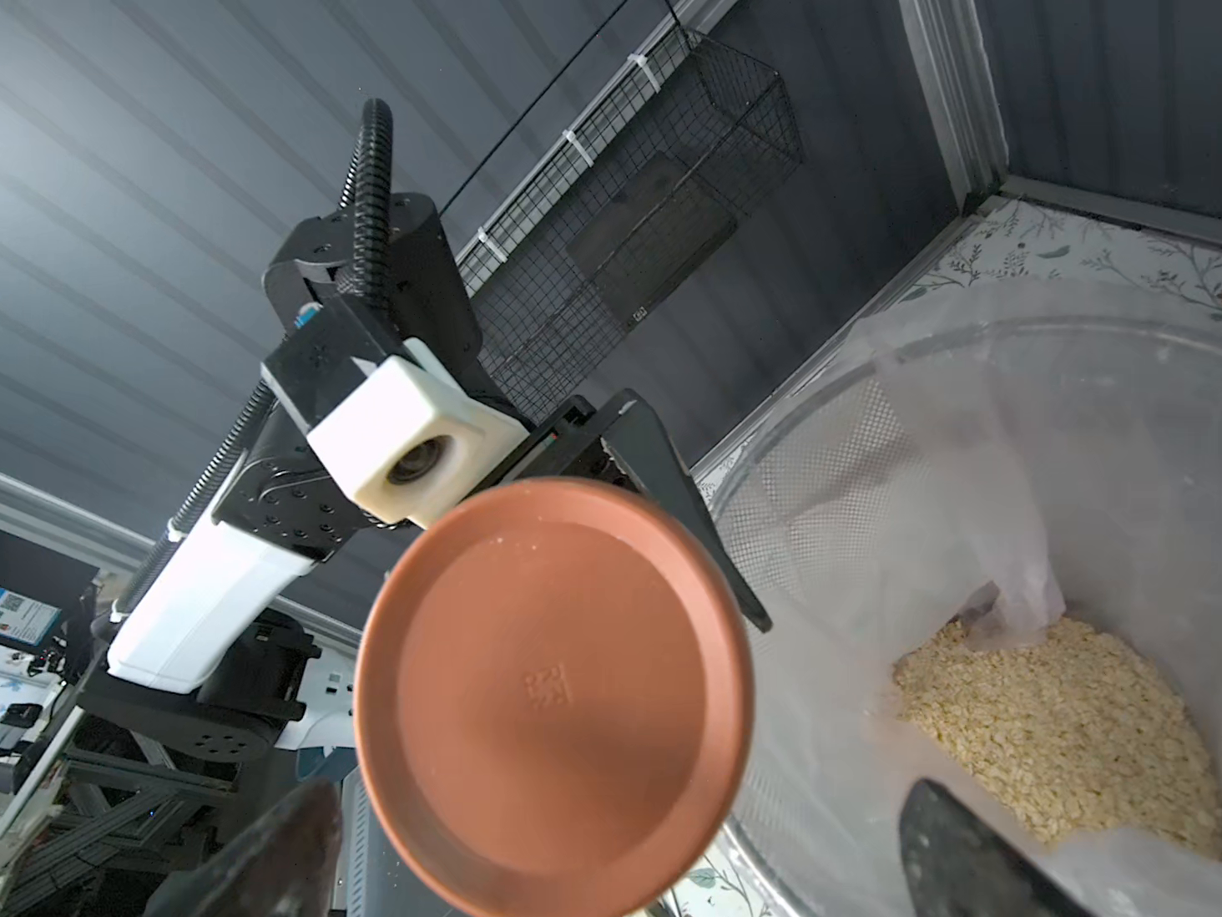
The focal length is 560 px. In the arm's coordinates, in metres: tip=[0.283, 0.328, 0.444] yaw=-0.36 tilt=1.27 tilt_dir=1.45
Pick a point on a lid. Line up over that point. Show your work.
Lid: at (552, 670)
Spot straight below the gripper: (637, 815)
Offset right in the picture ≈ -0.005 m
Offset up in the picture ≈ 0.019 m
Picture right, in the arm's axes = (cos(yaw), sin(yaw)) = (cos(-0.36), sin(-0.36)) = (0.936, -0.352)
Picture up, in the arm's axes = (-sin(yaw), cos(yaw)) = (0.352, 0.936)
Move = offset right × picture right + offset up × picture up = -0.005 × (0.936, -0.352) + 0.019 × (0.352, 0.936) = (0.002, 0.020) m
New position = tip + move = (0.283, 0.328) + (0.002, 0.020) = (0.285, 0.348) m
Distance to move = √(0.002² + 0.020²) = 0.02010 m
Already lined up (within 0.02 m)? 0.02010 ≥ 0.02, so no
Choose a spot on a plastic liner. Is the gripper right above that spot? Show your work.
Plastic liner: at (1037, 447)
Spot straight below the gripper: (637, 815)
Offset right in the picture ≈ 0.108 m
Offset up in the picture ≈ 0.173 m
Picture right, in the arm's axes = (cos(yaw), sin(yaw)) = (cos(-0.36), sin(-0.36)) = (0.936, -0.352)
Picture up, in the arm's axes = (-sin(yaw), cos(yaw)) = (0.352, 0.936)
Move = offset right × picture right + offset up × picture up = 0.108 × (0.936, -0.352) + 0.173 × (0.352, 0.936) = (0.162, 0.124) m
New position = tip + move = (0.283, 0.328) + (0.162, 0.124) = (0.445, 0.452) m
Distance to move = √(0.162² + 0.124²) = 0.204 m
Lined up (within 0.02 m)? 0.204 ≥ 0.02, so no
